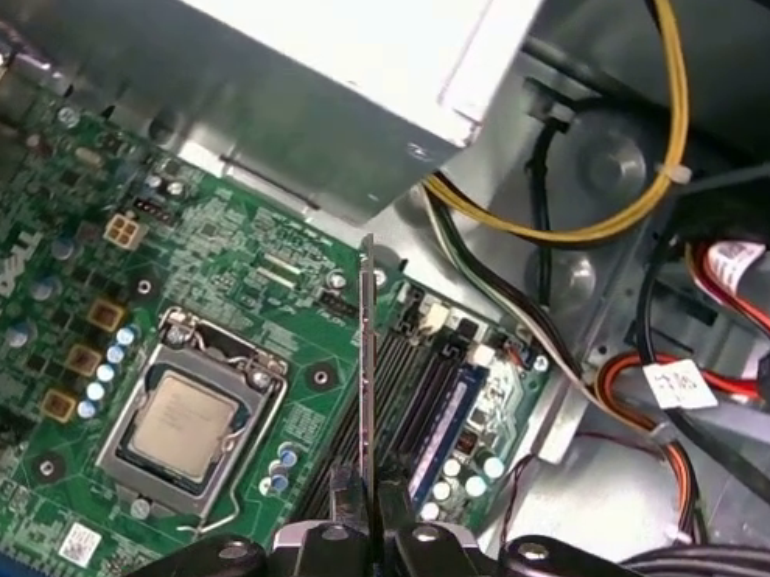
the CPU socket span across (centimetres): 4.5
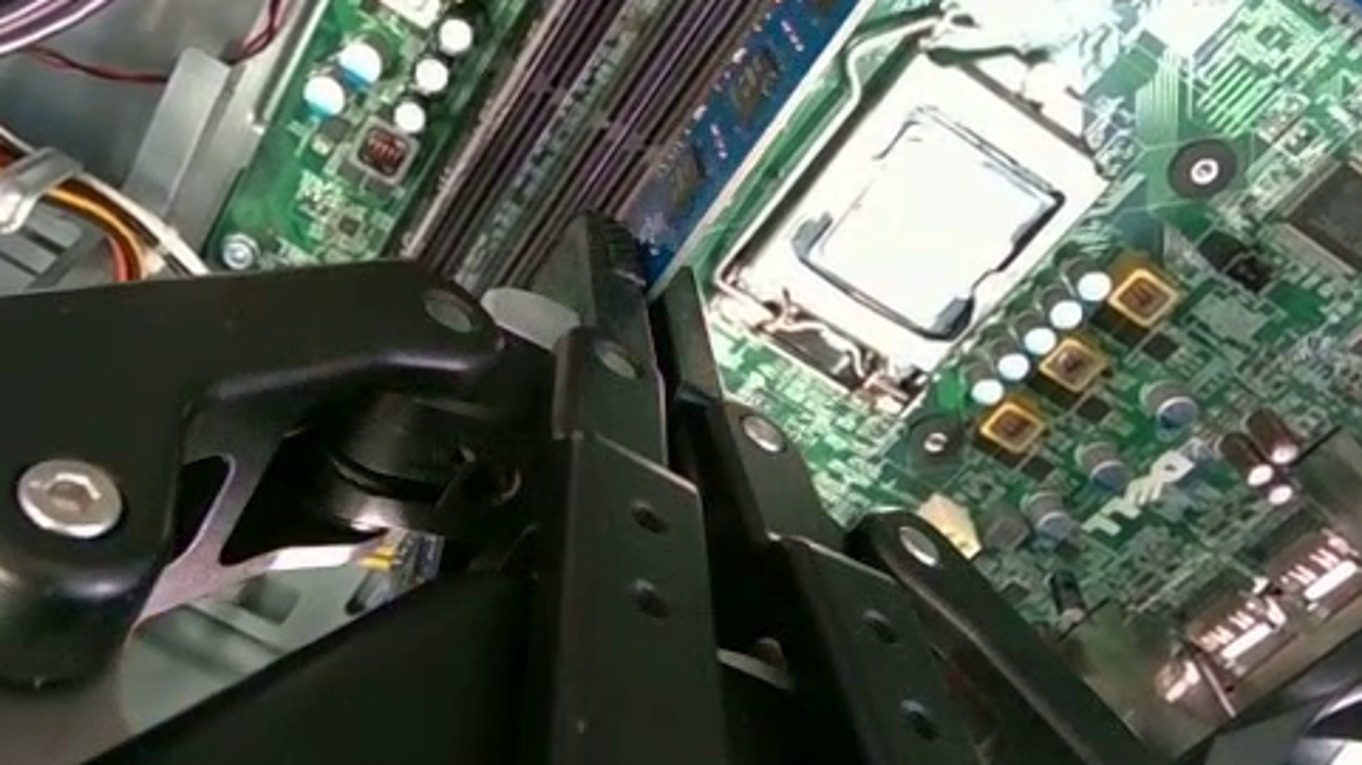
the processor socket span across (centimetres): 6.6
